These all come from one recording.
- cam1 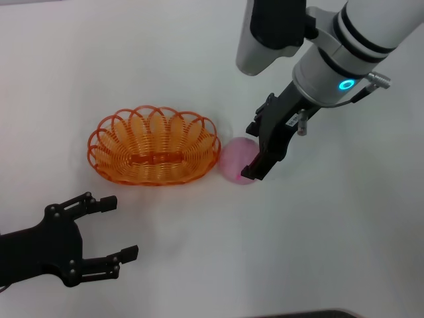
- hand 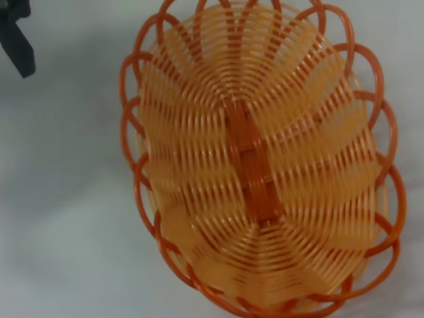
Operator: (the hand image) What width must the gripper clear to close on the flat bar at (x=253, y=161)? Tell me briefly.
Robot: Best guess: 1.9 centimetres.
